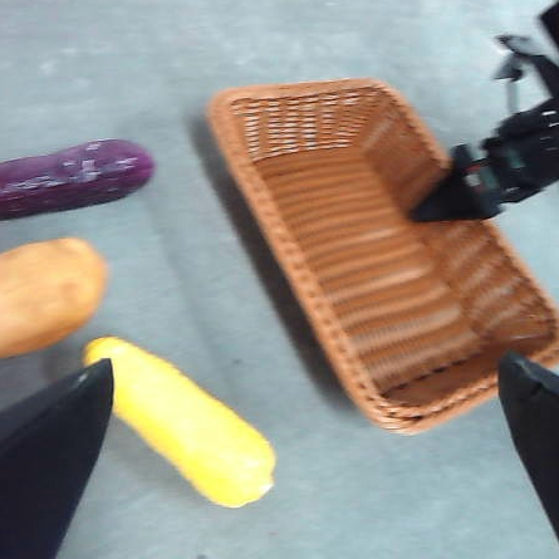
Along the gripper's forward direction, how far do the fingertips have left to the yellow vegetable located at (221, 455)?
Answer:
roughly 14.5 centimeters
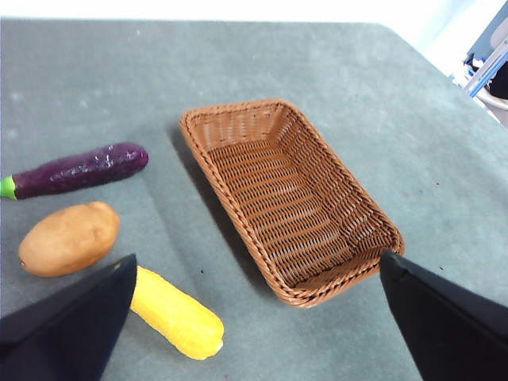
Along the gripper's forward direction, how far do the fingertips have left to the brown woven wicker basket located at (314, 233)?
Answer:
roughly 32.5 centimeters
